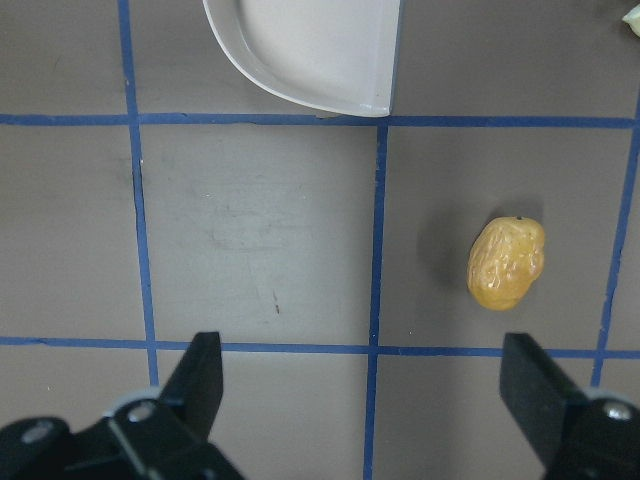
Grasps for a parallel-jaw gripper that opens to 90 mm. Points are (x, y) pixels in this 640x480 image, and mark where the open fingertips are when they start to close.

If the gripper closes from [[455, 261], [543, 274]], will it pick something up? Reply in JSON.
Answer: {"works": true}

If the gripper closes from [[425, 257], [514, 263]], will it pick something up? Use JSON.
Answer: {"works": false, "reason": "finger_hits_object"}

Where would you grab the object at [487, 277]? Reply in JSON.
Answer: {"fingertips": [[454, 264], [545, 255]]}

